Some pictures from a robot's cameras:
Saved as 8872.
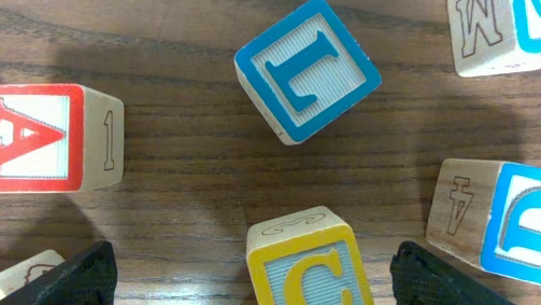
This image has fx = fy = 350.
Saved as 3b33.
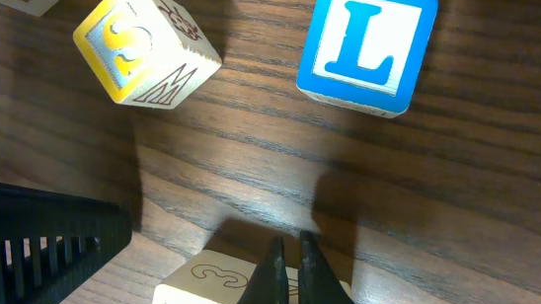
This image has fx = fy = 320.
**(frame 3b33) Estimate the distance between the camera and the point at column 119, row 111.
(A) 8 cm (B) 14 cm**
(B) 14 cm

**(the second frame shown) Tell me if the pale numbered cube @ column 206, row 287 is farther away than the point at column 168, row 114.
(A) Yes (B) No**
(B) No

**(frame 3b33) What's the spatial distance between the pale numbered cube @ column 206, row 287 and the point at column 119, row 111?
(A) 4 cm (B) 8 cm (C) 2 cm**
(B) 8 cm

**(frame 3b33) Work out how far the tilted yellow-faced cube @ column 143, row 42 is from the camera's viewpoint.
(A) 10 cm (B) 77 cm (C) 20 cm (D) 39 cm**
(A) 10 cm

